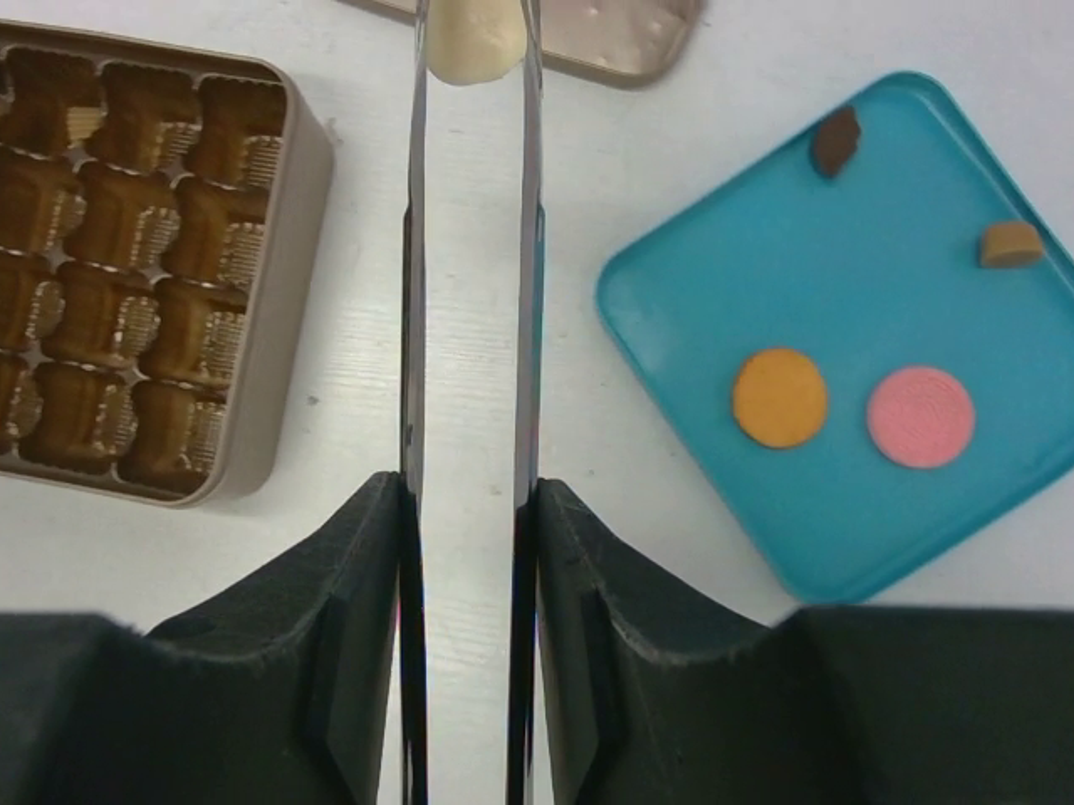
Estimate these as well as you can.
Question: Can I get the width of the pink cookie at [922, 410]? (Unit: inches) Use a full sentence.
Answer: A gripper closing on the pink cookie at [922, 410] needs an opening of about 1.8in.

Question: Hey, how wide's the orange round cookie at [779, 389]? (Unit: inches) Use a full sentence.
Answer: The span of the orange round cookie at [779, 389] from edge to edge is 1.6in.

Question: I'm wondering how far the teal plate at [808, 264] is from the orange round cookie at [779, 389]. (Unit: inches) Use a full sentence.
Answer: The direct distance between the orange round cookie at [779, 389] and the teal plate at [808, 264] works out to 2.4in.

